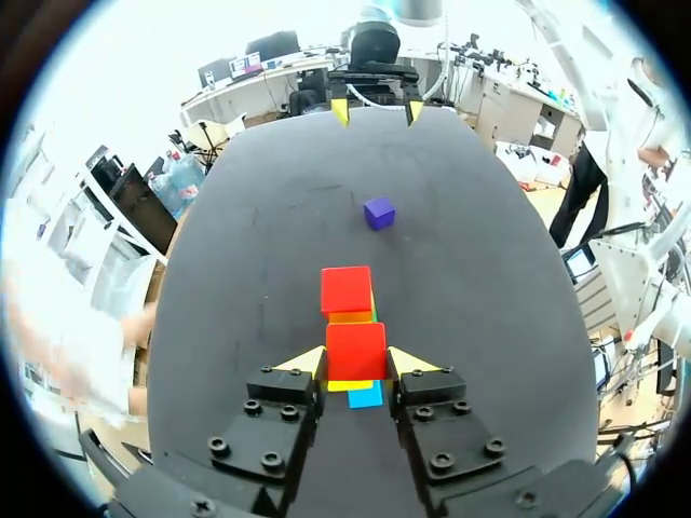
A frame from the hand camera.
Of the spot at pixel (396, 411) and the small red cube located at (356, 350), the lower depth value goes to the spot at pixel (396, 411).
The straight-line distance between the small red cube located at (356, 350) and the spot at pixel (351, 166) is 36 centimeters.
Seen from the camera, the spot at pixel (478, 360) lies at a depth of 22 centimeters.
